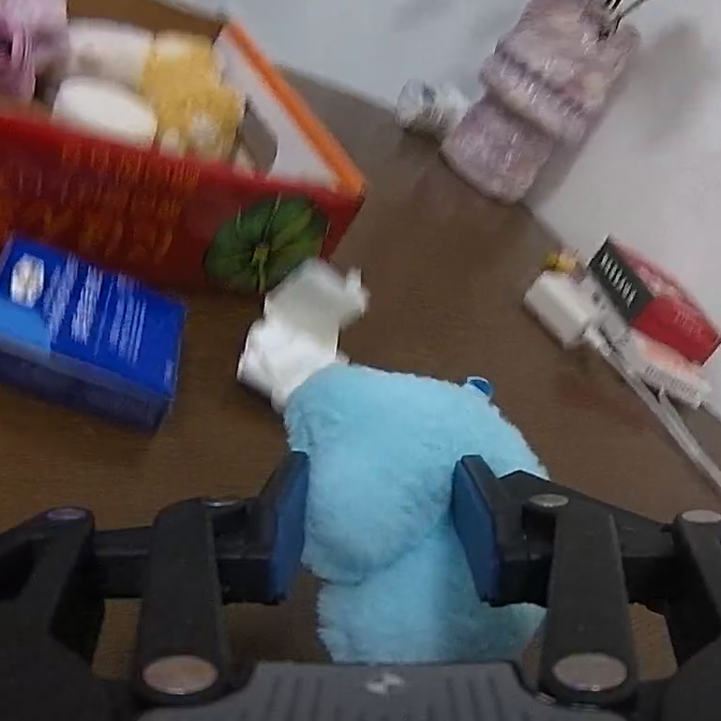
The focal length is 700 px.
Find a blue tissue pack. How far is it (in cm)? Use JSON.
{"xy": [65, 330], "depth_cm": 21.5}
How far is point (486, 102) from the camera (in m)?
0.74
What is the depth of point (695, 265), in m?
0.66
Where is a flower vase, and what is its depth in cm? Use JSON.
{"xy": [549, 77], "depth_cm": 67.7}
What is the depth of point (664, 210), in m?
0.69
